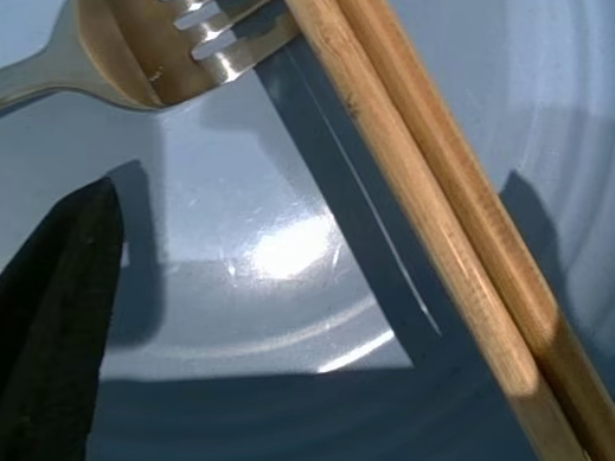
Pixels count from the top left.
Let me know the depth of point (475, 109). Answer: The depth is 5.9 inches.
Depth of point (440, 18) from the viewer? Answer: Maybe 6.0 inches.
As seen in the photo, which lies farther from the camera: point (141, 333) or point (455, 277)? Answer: Point (141, 333), I'd say.
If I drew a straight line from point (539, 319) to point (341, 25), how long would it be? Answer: About 2.2 inches apart.
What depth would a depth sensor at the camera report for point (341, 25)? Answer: 4.7 inches or so.
